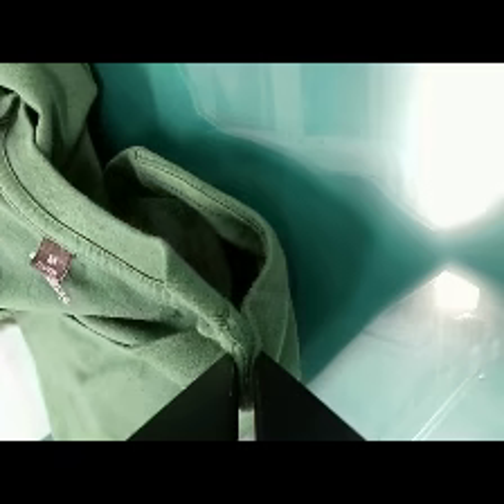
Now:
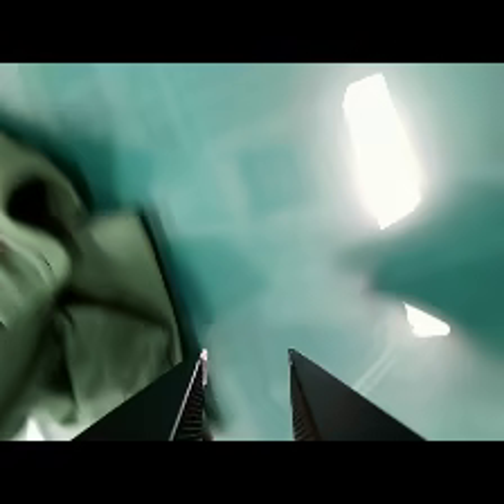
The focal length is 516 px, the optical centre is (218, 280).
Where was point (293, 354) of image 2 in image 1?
on the gripper
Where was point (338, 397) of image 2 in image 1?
on the gripper
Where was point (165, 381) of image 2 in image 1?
on the gripper
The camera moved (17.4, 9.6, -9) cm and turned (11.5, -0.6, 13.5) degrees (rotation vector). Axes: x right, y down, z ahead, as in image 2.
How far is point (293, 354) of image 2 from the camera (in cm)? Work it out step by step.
In image 1: it moves with the camera, so can't triangulate
Estimated depth ≈ 19.1 cm
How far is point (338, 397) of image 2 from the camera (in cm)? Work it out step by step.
In image 1: it moves with the camera, so can't triangulate
Estimated depth ≈ 15.0 cm
